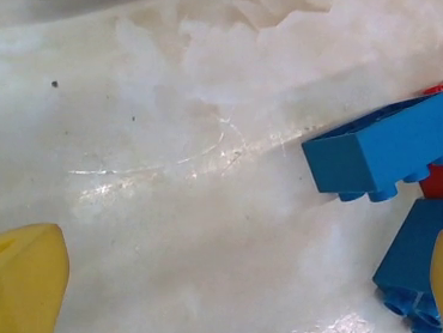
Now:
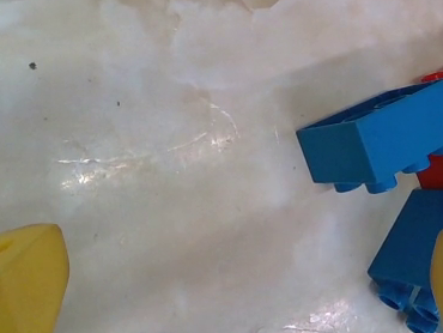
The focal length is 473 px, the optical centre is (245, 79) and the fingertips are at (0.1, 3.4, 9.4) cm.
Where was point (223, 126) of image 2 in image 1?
[231, 139]
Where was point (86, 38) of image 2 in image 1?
[104, 58]
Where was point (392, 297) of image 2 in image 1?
[396, 303]
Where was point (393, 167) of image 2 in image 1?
[393, 176]
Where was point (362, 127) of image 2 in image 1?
[362, 139]
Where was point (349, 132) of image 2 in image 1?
[350, 143]
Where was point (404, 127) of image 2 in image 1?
[403, 138]
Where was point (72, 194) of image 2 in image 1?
[91, 203]
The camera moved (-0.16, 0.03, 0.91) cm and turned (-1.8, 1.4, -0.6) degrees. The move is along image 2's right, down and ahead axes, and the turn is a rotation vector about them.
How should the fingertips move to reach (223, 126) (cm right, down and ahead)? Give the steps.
Match in image 1: (231, 139)
Lens distortion: small
Corrected for the turn = (231, 139) rotated by (1.8, -1.4, 0.6) degrees = (219, 124)
Disparity in x = 219 - 223 = -4 px, too small to triangulate
Depth by eye ≈ 15.1 cm
Right of the camera = (x - centre x) × depth / focal length = (223 - 245) × 15.1 / 473 = -0.7 cm
Down from the camera = (y - centre y) × depth / focal length = (126 - 79) × 15.1 / 473 = 1.5 cm
Offset = (right, down, depth) - fingertips = (-0.7, 1.5, 15.1) - (0.1, 3.4, 9.4) = (-0.8, -1.9, 5.7) cm
Would the fingertips close on that exact spot? no
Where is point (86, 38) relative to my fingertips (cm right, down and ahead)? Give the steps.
Match in image 1: (104, 58)
Lens distortion: small
Corrected for the turn = (104, 58) rotated by (1.8, -1.4, 0.6) degrees = (91, 41)
Disparity in x = 91 - 86 = 5 px, too small to triangulate
Depth by eye ≈ 13.7 cm
Right of the camera = (x - centre x) × depth / focal length = (86 - 245) × 13.7 / 473 = -4.6 cm
Down from the camera = (y - centre y) × depth / focal length = (38 - 79) × 13.7 / 473 = -1.2 cm
Offset = (right, down, depth) - fingertips = (-4.6, -1.2, 13.7) - (0.1, 3.4, 9.4) = (-4.7, -4.6, 4.3) cm
Would the fingertips close on that exact spot? no
